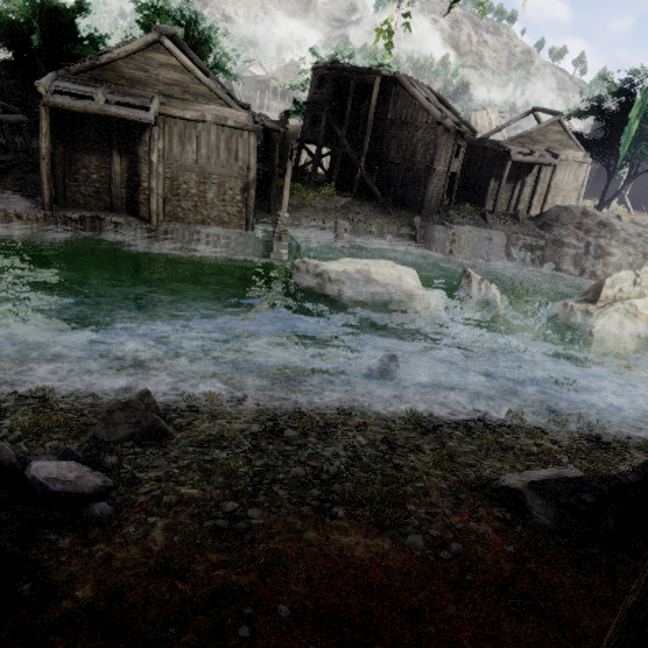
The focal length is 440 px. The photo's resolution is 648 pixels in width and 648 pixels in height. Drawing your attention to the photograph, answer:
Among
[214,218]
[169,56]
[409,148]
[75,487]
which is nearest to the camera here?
[75,487]

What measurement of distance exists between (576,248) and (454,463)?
3388cm

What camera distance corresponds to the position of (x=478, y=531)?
497 centimetres

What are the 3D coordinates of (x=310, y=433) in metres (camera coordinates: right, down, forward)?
(-0.24, 1.94, 7.55)

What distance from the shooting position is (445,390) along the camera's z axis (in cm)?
1114

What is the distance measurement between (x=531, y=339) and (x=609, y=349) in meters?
3.23

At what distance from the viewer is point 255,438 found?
7.10m

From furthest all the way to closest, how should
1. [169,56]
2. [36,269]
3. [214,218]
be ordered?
1. [214,218]
2. [169,56]
3. [36,269]

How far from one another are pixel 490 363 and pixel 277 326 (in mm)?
7479

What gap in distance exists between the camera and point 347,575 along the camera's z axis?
13.2 ft

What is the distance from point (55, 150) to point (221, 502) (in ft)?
77.8

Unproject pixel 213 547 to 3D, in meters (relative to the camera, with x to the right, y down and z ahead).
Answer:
(-1.15, 2.33, 4.34)

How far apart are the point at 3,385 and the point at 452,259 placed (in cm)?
2609

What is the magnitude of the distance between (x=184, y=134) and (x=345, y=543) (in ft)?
79.6

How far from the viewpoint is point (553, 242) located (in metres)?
35.4

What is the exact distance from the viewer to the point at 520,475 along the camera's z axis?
6.44 m

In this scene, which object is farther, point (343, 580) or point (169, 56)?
point (169, 56)

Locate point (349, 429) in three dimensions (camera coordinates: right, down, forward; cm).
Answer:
(48, 198, 798)

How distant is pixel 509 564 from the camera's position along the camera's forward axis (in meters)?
4.40

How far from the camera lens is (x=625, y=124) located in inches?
1689

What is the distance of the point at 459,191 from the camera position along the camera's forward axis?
45.6 m

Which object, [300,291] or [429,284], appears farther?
[429,284]

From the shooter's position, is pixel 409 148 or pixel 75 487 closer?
pixel 75 487
